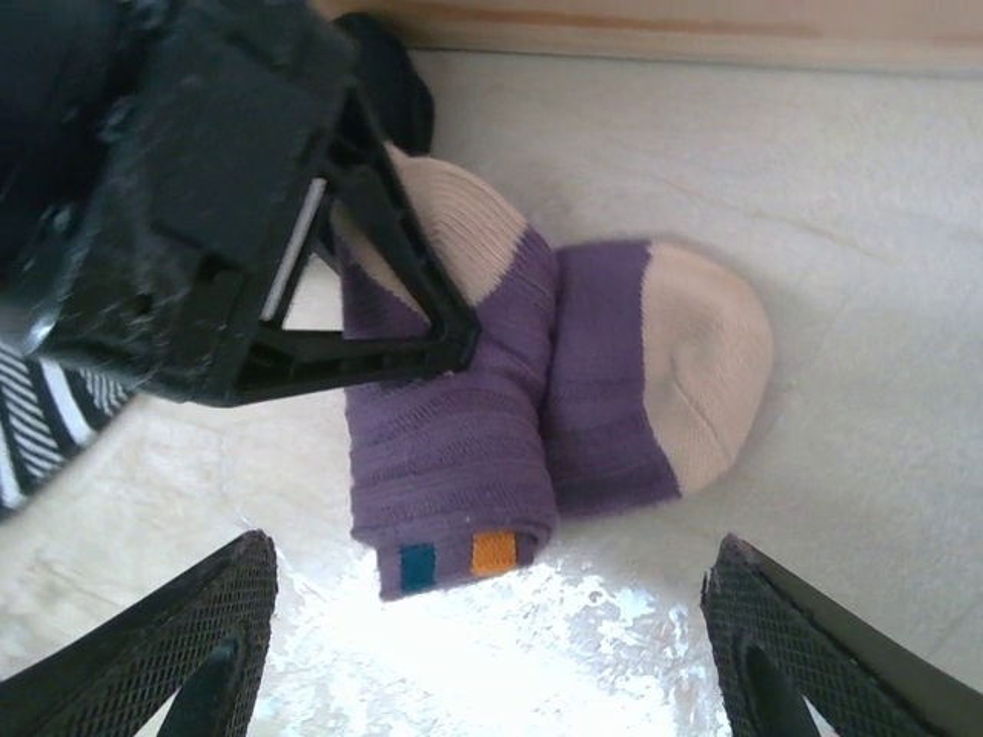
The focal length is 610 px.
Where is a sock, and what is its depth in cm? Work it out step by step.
Pixel: (661, 369)
Edges: (647, 502), (670, 244)
Apparent span = √((670 − 647)² + (502 − 244)²) = 259 px
True span ≈ 7.2 cm
Distance from the camera = focal length × true span / apparent span = 610 × 7.2 / 259 = 17.0 cm
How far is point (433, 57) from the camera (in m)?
0.229
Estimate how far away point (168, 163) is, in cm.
7.2
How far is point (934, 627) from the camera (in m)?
0.144
